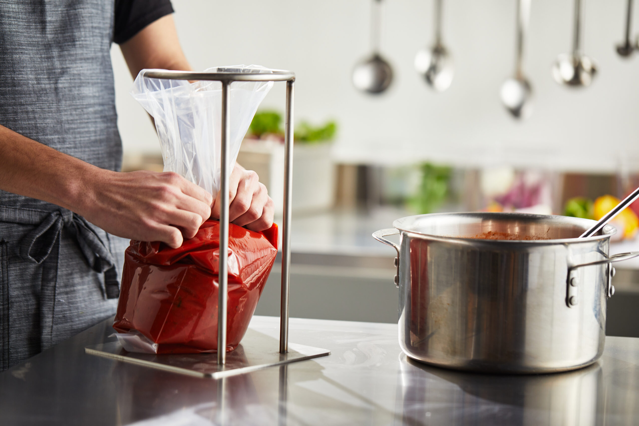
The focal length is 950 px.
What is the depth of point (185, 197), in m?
1.148
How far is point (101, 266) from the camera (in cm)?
154.4
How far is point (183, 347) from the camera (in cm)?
119.8
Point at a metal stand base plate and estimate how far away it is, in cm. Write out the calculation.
Position in the image: (207, 362)
Edge pixels: (84, 351), (330, 353)
Size in the image = √((330 − 84)² + (353 − 351)²) = 246 px
Real size ≈ 31.0 cm
Depth = focal length × real size / size in the image = 950 × 31.0 / 246 = 119.7 cm
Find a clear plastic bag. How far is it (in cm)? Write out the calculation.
Position in the image: (192, 267)
Edge pixels: (182, 351), (213, 68)
Size in the image = √((213 − 182)² + (351 − 68)²) = 285 px
Real size ≈ 36.0 cm
Depth = focal length × real size / size in the image = 950 × 36.0 / 285 = 120.0 cm
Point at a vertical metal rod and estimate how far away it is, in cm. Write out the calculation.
Position in the image: (223, 230)
Edge pixels: (221, 364), (227, 81)
Size in the image = √((227 − 221)² + (364 − 81)²) = 283 px
Real size ≈ 33.4 cm
Depth = focal length × real size / size in the image = 950 × 33.4 / 283 = 112.1 cm
